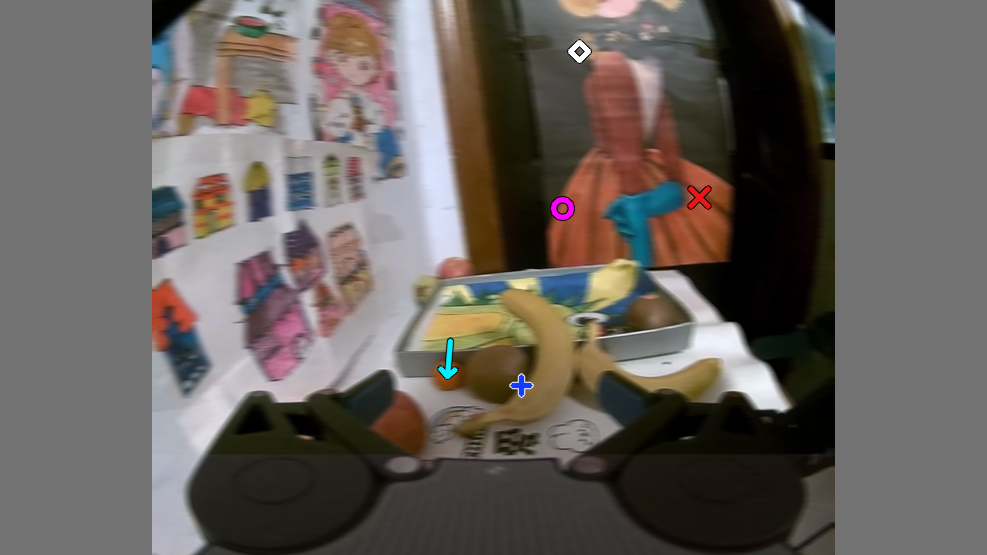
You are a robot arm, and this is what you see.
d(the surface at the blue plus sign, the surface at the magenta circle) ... 63.0 centimetres
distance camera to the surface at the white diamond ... 62.8 centimetres
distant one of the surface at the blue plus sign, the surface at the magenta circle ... the surface at the magenta circle
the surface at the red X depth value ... 73.9 centimetres
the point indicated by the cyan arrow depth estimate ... 31.9 centimetres
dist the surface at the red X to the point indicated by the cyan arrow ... 84.7 centimetres
